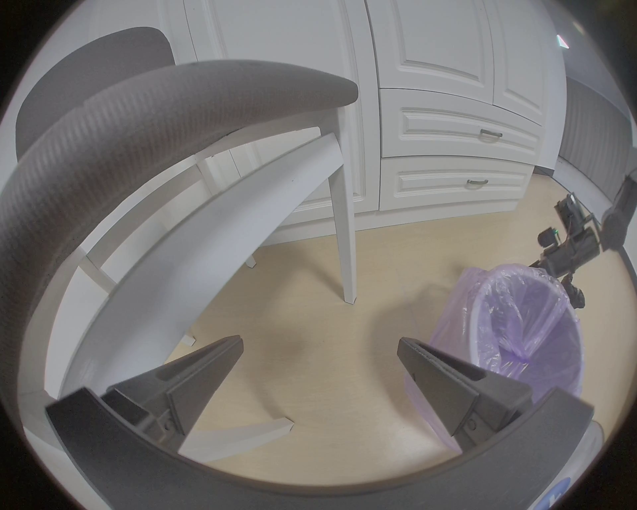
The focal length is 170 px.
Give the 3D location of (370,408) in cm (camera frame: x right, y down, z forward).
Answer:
(10.6, 30.7, 26.5)

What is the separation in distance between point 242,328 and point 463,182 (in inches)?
33.96

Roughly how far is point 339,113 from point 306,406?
0.49 metres

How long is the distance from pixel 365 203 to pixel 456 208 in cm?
39.7

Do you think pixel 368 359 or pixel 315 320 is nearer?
pixel 368 359

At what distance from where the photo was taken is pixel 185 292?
6.7 centimetres

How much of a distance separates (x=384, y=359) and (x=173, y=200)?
77.0 cm

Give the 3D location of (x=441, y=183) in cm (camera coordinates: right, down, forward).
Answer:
(41.6, -24.2, 47.6)

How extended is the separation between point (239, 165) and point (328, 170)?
14.98 inches

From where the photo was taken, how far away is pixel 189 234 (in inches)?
2.62

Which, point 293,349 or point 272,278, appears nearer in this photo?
point 293,349

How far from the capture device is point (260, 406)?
0.29 meters

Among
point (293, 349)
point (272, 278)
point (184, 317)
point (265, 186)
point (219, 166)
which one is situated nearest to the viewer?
point (184, 317)

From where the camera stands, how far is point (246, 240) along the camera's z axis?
0.10 metres

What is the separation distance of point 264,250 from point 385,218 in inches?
18.35

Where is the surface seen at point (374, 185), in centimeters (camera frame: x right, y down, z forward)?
(17.2, -21.3, 48.7)

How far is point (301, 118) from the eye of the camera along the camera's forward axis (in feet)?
0.55

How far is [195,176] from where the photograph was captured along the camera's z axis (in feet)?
1.10

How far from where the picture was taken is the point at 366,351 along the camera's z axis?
35.1cm

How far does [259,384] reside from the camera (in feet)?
1.08

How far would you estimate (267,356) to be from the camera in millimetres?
376

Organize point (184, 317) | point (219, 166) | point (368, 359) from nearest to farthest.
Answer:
point (184, 317)
point (368, 359)
point (219, 166)

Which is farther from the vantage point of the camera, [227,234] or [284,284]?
[284,284]
